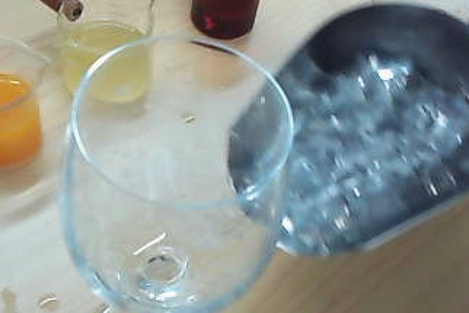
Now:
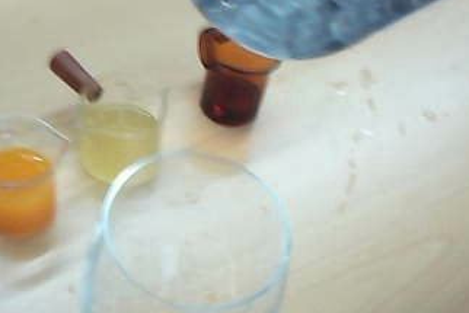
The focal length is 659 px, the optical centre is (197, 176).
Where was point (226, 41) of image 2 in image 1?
out of view
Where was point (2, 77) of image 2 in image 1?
out of view
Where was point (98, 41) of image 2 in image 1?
out of view
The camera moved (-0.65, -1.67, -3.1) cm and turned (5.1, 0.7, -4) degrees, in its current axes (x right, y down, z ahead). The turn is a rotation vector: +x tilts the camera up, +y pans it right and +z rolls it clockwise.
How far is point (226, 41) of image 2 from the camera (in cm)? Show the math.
Match in image 1: out of view, so can't triangulate
Depth ≈ 50.9 cm
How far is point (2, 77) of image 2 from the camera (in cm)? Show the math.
Match in image 1: out of view, so can't triangulate
Depth ≈ 52.7 cm
